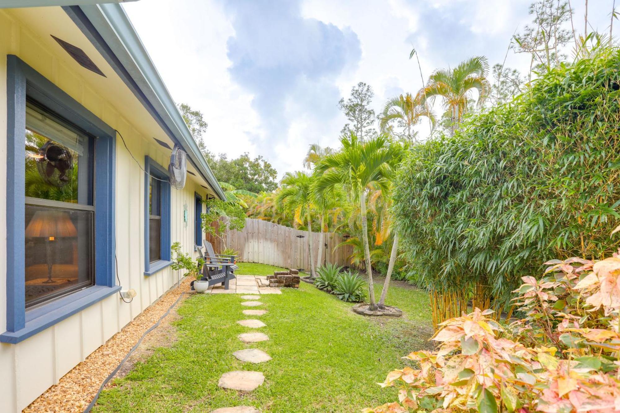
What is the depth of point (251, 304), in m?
5.203
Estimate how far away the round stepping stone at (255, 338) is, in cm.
357.4
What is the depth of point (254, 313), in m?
4.680
